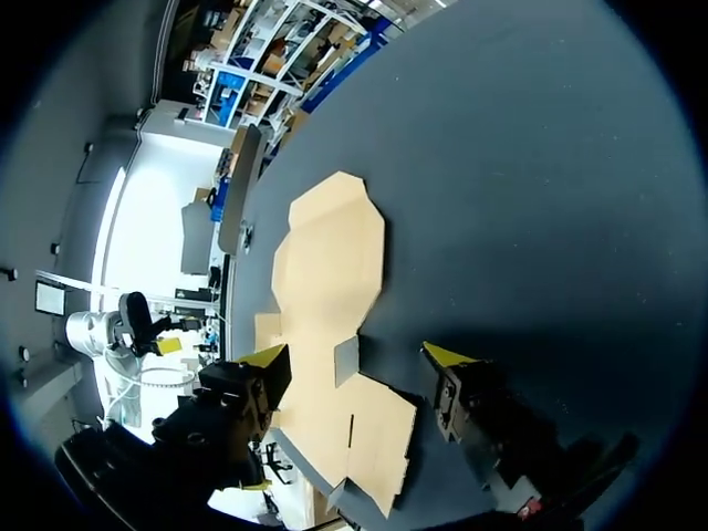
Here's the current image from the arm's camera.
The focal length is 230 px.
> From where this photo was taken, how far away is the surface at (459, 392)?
around 2.5 inches
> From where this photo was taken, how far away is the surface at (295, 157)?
around 17.5 inches
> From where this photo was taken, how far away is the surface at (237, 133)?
around 76.5 inches
